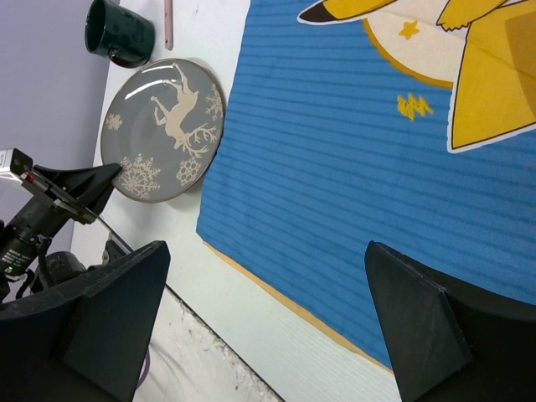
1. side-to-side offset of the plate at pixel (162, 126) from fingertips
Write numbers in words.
Left sixteen centimetres.
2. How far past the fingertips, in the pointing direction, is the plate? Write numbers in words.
Thirty-three centimetres.
